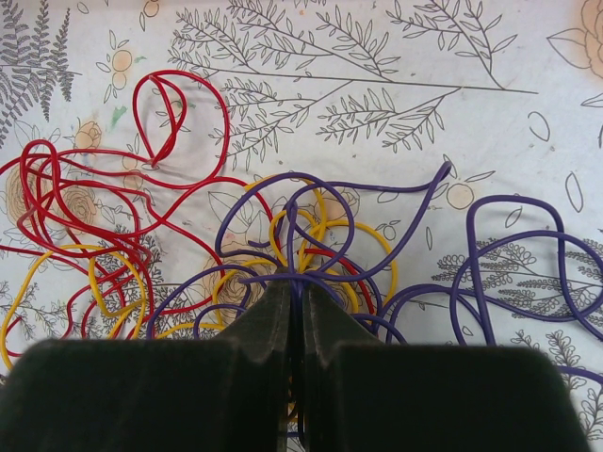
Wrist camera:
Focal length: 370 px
From the camera, how far is the surface at (105, 133)?
19.0 cm.
Tell me how far into the scene the surface at (448, 287) sits, measured from the camera.
13.4 cm.
Does the surface at (346, 30) lie beyond 27 cm of the camera?
No.
Looking at this photo, would you say the surface at (308, 139) is nearer to the camera than the surface at (285, 280)?
No.
How far into the scene is the surface at (425, 277), counting from the camera?
13.7 cm.
How far into the scene is the surface at (180, 111), counting from the camera?
17.4 cm.
